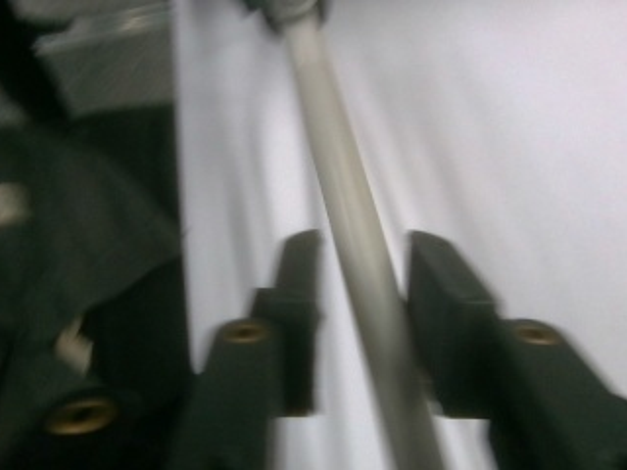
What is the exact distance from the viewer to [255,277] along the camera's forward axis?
0.851 feet

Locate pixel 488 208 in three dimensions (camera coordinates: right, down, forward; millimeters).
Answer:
(111, -17, 266)

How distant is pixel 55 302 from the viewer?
0.322 metres

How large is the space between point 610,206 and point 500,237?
7.4 cm

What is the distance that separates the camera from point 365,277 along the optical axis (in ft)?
0.310

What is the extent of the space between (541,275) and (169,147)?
0.334m

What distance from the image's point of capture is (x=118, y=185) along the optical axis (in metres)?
0.382

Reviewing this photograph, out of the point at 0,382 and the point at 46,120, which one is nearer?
the point at 0,382

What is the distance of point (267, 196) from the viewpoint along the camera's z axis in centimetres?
28.2

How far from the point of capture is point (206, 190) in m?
0.287

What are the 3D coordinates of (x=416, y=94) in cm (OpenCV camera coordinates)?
(7.5, -10.2, 30.7)

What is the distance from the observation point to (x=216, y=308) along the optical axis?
25.3 centimetres

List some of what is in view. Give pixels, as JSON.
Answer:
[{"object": "bar", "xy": [341, 175]}]

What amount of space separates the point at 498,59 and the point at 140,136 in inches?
12.95

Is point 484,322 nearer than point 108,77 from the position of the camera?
Yes

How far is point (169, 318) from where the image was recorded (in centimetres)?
32.0

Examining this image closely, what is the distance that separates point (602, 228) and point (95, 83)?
4.240 feet

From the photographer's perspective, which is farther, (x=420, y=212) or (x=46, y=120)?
(x=46, y=120)
